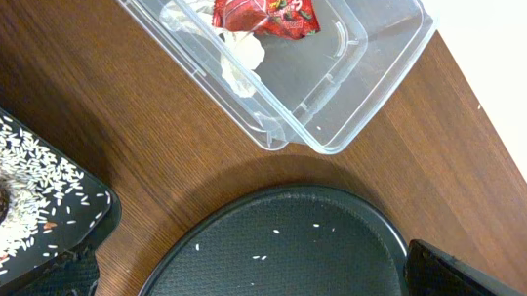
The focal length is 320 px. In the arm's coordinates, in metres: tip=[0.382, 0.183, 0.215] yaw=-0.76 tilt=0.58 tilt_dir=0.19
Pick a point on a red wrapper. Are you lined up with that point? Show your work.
Red wrapper: pixel (266, 9)
Going straight down, the gripper lands at: (170, 182)
Error right in the picture ~ 0.084 m
Error up in the picture ~ 0.168 m
Picture right, in the arm's axes = (cos(yaw), sin(yaw)) = (cos(-0.76), sin(-0.76)) = (0.725, -0.689)
Picture up, in the arm's axes = (-sin(yaw), cos(yaw)) = (0.689, 0.725)
Move = error right * picture right + error up * picture up = 0.084 * (0.725, -0.689) + 0.168 * (0.689, 0.725) = (0.177, 0.064) m
Goal = tip + move = (0.382, 0.183) + (0.177, 0.064) = (0.559, 0.247) m
Distance to move = sqrt(0.177**2 + 0.064**2) = 0.188 m
Lined up (within 0.02 m)? 0.188 >= 0.02, so no
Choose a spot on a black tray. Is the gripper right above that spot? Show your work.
Black tray: pixel (43, 278)
Going straight down, the gripper lands at: (170, 182)
Error right in the picture ~ -0.054 m
Error up in the picture ~ 0.003 m
Picture right, in the arm's axes = (cos(yaw), sin(yaw)) = (cos(-0.76), sin(-0.76)) = (0.725, -0.689)
Picture up, in the arm's axes = (-sin(yaw), cos(yaw)) = (0.689, 0.725)
Move = error right * picture right + error up * picture up = -0.054 * (0.725, -0.689) + 0.003 * (0.689, 0.725) = (-0.037, 0.039) m
Goal = tip + move = (0.382, 0.183) + (-0.037, 0.039) = (0.345, 0.222) m
Distance to move = sqrt((-0.037)**2 + 0.039**2) = 0.054 m
Lined up (within 0.02 m)? 0.054 >= 0.02, so no
